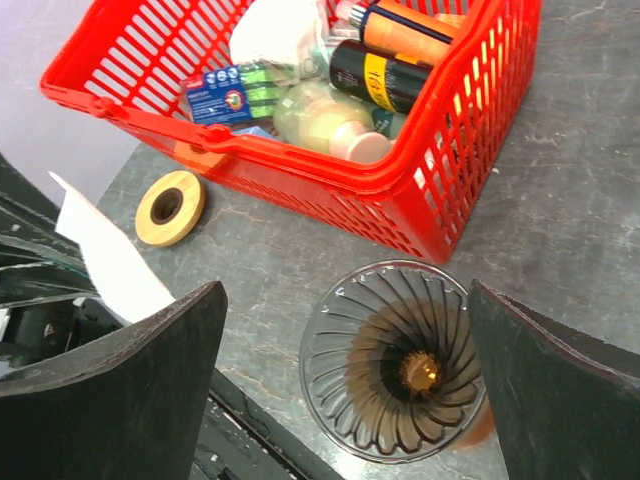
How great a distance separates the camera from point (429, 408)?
0.825 ft

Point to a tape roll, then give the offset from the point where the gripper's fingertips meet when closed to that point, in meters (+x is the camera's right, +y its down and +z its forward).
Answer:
(167, 208), offset (-0.237, -0.065, 0.516)

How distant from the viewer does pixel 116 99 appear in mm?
529

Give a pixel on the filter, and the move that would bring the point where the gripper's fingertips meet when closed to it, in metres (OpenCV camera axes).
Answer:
(109,261), offset (-0.077, -0.011, -0.004)

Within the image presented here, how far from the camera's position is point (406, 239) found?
15.21 inches

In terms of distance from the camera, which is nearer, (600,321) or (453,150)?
(453,150)

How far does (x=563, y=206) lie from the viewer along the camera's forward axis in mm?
411

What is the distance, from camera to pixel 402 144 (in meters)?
0.23

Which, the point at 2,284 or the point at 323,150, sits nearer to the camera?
the point at 2,284

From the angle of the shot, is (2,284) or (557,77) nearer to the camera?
(2,284)

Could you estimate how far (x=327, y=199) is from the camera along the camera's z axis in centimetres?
37.2

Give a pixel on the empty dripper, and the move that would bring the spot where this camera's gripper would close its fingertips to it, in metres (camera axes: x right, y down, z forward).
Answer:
[394, 358], offset (0.043, 0.064, 0.145)

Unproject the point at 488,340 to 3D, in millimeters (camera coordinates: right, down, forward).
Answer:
(50, 30, 125)

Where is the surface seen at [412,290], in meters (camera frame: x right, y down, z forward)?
(0.057, 0.031, 0.259)

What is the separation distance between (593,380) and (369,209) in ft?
0.90

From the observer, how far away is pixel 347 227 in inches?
18.33

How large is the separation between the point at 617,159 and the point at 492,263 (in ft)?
0.53

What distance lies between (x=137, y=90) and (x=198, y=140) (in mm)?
281

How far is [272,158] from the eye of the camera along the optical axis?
274mm

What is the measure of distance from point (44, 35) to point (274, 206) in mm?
446
